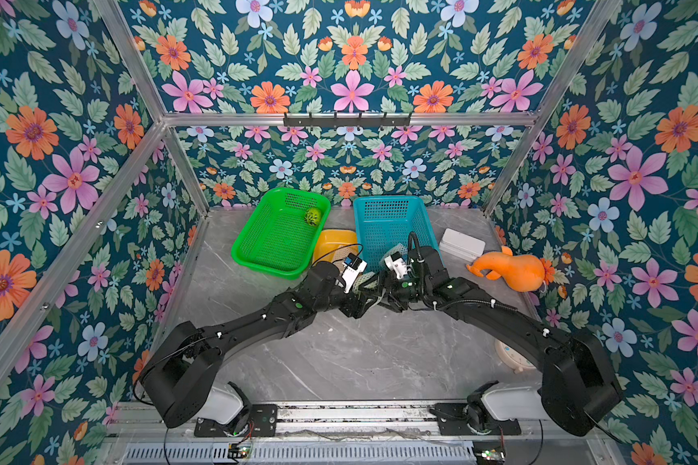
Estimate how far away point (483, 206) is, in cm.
125.3
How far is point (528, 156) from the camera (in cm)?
102.8
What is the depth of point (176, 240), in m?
1.076
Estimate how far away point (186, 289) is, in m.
1.007
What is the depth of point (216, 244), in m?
1.119
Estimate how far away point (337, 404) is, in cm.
78.3
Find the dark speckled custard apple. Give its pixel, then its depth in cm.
(312, 217), 111.1 cm
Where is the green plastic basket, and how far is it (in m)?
(277, 240), 1.117 m
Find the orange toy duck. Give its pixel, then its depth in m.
(518, 273), 0.938 m
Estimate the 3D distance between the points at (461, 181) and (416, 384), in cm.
76.6
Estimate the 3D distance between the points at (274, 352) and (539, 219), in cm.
94.3
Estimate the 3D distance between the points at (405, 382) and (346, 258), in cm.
40.0
